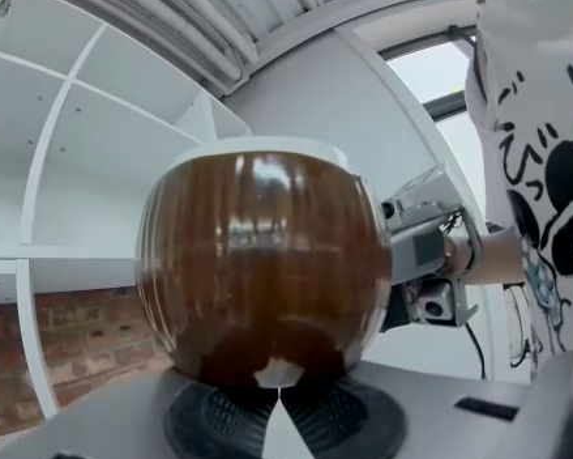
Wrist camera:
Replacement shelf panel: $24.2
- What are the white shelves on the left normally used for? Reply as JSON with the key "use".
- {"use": "storing or displaying things"}
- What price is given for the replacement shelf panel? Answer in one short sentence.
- The replacement shelf panel costs $24.2.
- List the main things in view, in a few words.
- Brown and white rounded vessel, white shelves, brick wall, window, ceiling pipes, person's patterned shirt, handheld device
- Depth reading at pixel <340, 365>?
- The camera's distance to pixel <340, 365> comes out to 7.0 cm.
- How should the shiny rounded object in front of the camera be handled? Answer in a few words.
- Grip it gently and keep it upright
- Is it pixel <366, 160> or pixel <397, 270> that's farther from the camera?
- Of the two, pixel <366, 160> and pixel <397, 270>, the farther is pixel <366, 160>.
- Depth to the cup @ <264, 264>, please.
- The scene depth at the cup @ <264, 264> is 6.0 cm.
